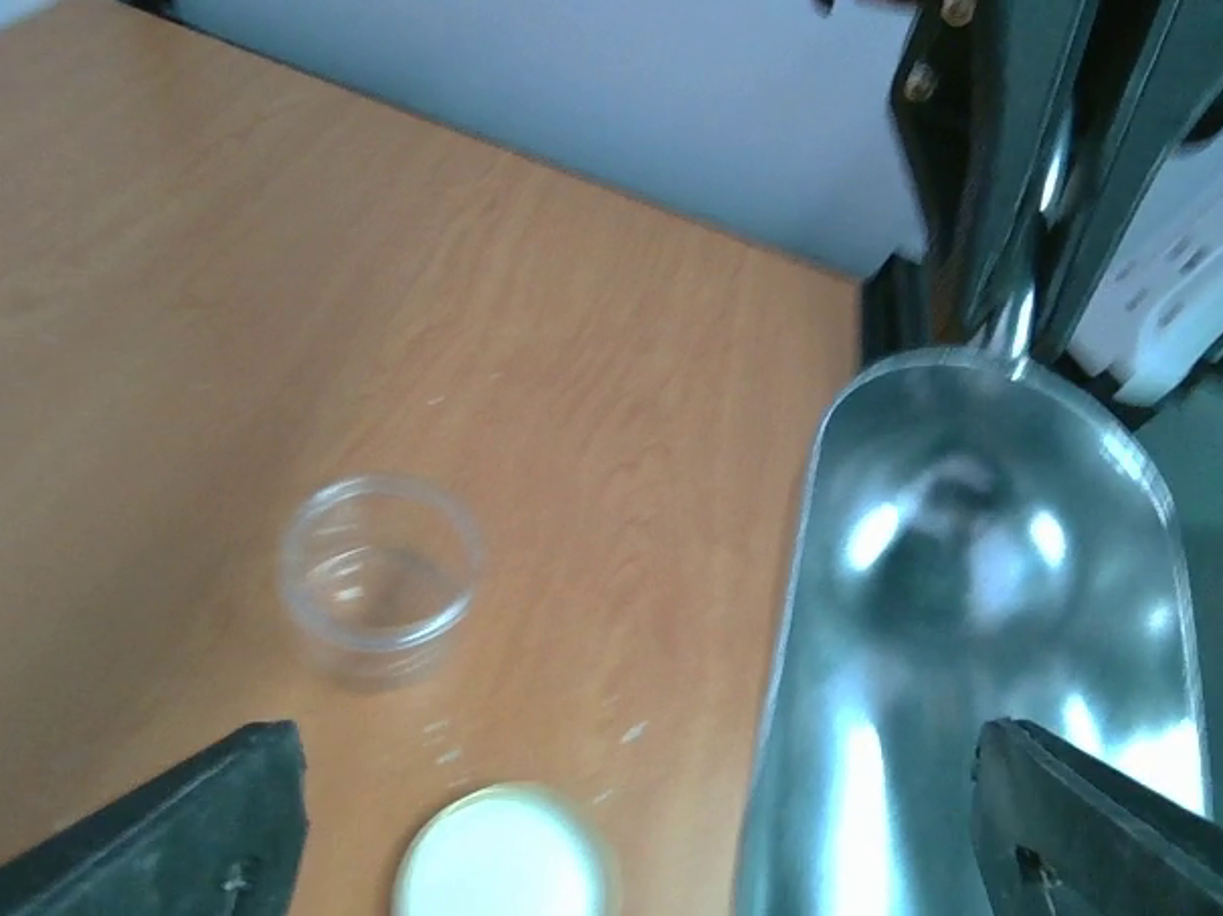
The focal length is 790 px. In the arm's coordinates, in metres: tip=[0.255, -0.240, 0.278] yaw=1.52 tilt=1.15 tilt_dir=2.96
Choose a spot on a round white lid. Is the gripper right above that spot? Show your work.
Round white lid: at (506, 880)
Spot straight below the gripper: below the image
Gap right in the image ≈ 0.017 m
Gap up in the image ≈ 0.051 m
Image right, in the arm's axes = (cos(yaw), sin(yaw)) = (cos(1.52), sin(1.52)) = (0.051, 0.999)
Image up, in the arm's axes = (-sin(yaw), cos(yaw)) = (-0.999, 0.051)
Move = gap right * image right + gap up * image up = 0.017 * (0.051, 0.999) + 0.051 * (-0.999, 0.051) = (-0.050, 0.020) m
Target = tip + move = (0.255, -0.240) + (-0.050, 0.020) = (0.205, -0.220) m
Length of the move = sqrt((-0.050)^2 + 0.020^2) = 0.054 m
Lined up (within 0.02 m)? 0.054 >= 0.02, so no
